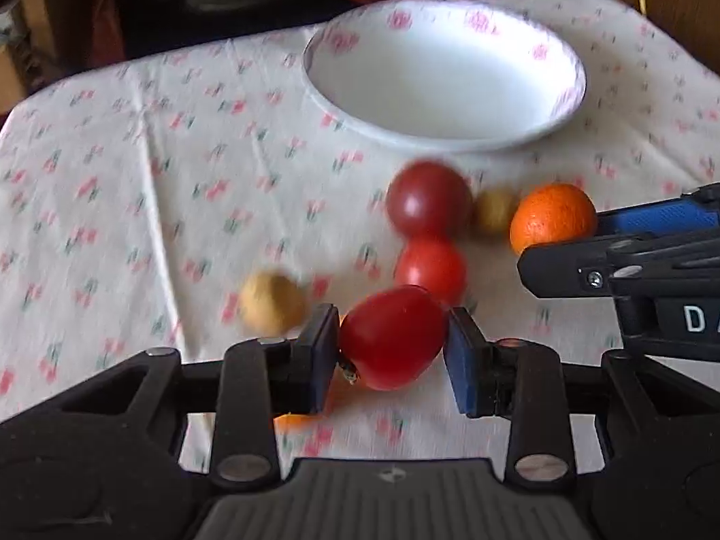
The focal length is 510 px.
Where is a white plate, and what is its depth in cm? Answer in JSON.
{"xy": [420, 72], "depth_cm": 35.4}
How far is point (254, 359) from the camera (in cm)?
9.3
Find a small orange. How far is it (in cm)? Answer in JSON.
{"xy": [556, 213], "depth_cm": 17.4}
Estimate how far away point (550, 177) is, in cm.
28.9
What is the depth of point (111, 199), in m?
0.260
